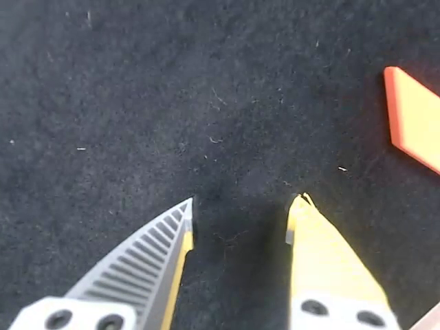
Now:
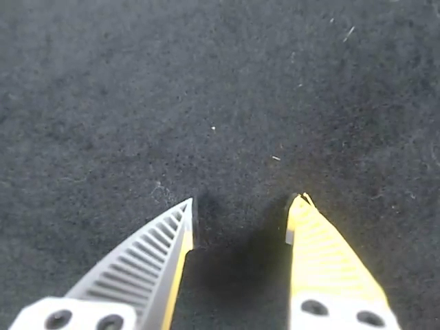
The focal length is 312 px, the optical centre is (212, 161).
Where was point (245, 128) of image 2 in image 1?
[40, 132]
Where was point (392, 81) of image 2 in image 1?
[149, 46]
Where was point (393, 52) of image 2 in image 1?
[136, 21]
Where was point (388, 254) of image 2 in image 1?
[233, 201]
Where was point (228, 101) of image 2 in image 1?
[13, 113]
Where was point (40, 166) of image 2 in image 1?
out of view
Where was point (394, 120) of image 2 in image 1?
[170, 79]
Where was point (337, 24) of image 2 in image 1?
[74, 16]
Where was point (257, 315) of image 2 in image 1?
hidden
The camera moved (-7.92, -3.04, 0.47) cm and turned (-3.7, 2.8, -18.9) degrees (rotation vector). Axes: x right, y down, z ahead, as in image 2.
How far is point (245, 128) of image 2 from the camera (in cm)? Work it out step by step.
In image 1: (40, 132)
Lens distortion: small
Without the rotation = (40, 132) rotated by (3.7, -2.8, 18.9) degrees = (40, 52)
Disparity in x = 40 - 245 = -205 px
Pixels from centre = 40 - 212 = -172 px
Depth = (focal length * move right - pixels from centre * move ahead) / disparity = (312 * (-7.92) - (-172) * 0.47) / (-205) = (-2471.04 - (-80.84)) / (-205) = -2390.2 / (-205) = 11.7 cm
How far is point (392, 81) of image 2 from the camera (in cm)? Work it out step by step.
In image 1: (149, 46)
Lens distortion: small
Without the rotation = (149, 46) rotated by (3.7, -2.8, 18.9) degrees = (177, 4)
Disparity in x = 177 - 392 = -215 px
Pixels from centre = 177 - 212 = -35 px
Depth = (focal length * move right - pixels from centre * move ahead) / disparity = (312 * (-7.92) - (-35) * 0.47) / (-215) = (-2471.04 - (-16.45)) / (-215) = -2454.59 / (-215) = 11.4 cm
